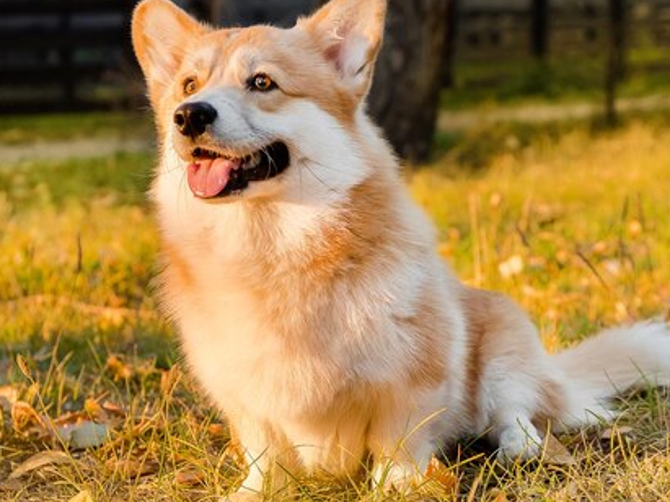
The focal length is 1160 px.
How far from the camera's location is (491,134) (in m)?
9.54

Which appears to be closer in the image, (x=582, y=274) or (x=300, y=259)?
(x=300, y=259)

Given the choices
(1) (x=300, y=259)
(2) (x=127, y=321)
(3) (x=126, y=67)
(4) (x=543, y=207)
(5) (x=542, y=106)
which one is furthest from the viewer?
(5) (x=542, y=106)

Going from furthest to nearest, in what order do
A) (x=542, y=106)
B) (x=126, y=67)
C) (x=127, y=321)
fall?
(x=542, y=106)
(x=126, y=67)
(x=127, y=321)

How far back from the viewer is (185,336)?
2928mm

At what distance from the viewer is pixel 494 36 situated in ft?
49.6

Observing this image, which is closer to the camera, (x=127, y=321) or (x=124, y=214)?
(x=127, y=321)

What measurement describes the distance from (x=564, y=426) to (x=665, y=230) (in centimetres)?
274

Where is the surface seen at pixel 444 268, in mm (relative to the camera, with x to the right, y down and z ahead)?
(291, 45, 3092)

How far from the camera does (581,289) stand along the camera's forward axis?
191 inches

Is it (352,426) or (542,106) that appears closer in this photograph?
(352,426)

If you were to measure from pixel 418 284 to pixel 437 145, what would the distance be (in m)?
6.51

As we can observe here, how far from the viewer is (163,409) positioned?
3.40 m

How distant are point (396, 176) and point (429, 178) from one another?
14.5 feet

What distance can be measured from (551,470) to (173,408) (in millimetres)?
1205

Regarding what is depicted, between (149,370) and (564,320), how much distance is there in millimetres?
1528

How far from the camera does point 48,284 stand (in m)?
4.98

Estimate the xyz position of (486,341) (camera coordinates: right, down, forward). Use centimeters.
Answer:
(41, 25, 315)

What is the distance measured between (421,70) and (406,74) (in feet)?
0.37

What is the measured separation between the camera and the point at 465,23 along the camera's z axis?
597 inches

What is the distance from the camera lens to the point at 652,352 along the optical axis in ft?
11.3

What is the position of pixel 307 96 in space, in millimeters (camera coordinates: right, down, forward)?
(-68, -380, 2860)

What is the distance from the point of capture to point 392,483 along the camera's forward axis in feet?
9.02
